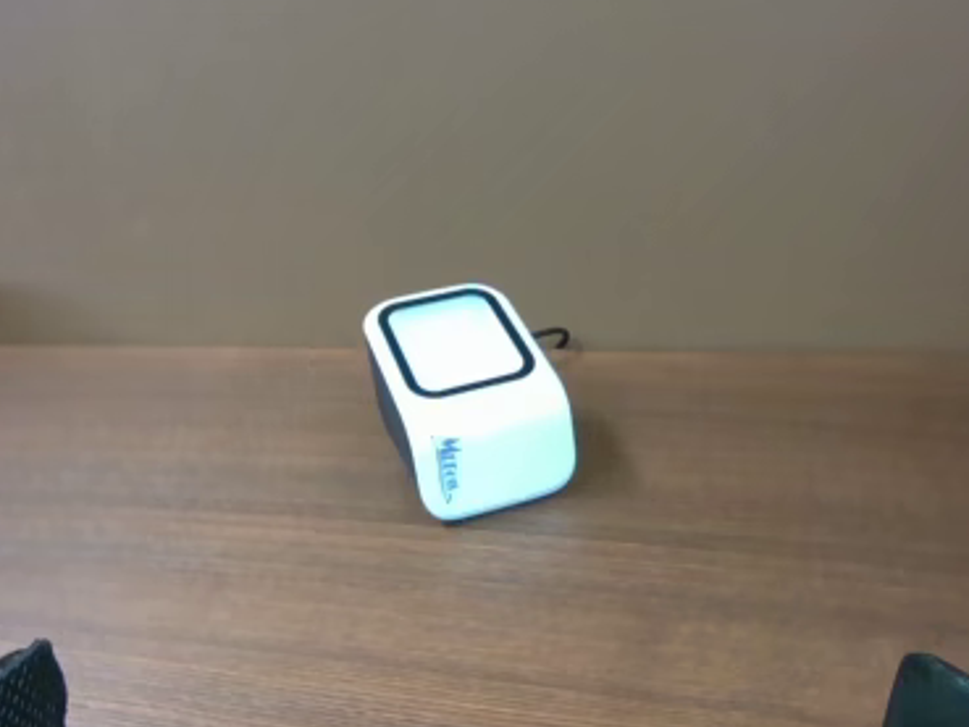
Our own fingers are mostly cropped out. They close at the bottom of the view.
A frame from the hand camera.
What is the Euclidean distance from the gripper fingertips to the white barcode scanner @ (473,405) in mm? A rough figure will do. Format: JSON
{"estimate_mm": 348}

